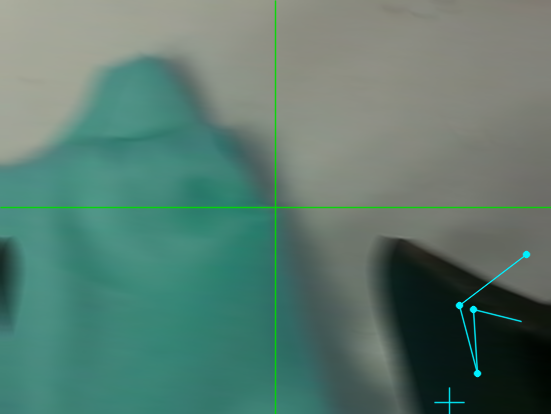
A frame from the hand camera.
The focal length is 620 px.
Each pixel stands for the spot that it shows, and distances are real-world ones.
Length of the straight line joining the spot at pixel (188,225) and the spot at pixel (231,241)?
1.8 cm

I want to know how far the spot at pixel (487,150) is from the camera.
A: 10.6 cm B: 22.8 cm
B

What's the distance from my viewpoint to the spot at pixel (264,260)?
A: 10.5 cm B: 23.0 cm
B

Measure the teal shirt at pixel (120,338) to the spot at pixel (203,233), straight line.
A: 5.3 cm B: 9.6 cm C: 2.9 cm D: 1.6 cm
A

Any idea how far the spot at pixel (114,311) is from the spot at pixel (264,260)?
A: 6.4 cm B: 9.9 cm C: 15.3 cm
A

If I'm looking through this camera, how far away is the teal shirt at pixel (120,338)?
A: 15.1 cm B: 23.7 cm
B

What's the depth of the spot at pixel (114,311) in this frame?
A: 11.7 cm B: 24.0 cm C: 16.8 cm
B

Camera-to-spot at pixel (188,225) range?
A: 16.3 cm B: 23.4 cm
B

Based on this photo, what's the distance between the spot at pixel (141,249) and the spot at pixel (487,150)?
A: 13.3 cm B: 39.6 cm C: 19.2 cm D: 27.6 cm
A

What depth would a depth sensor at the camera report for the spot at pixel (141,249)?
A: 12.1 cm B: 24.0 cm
B

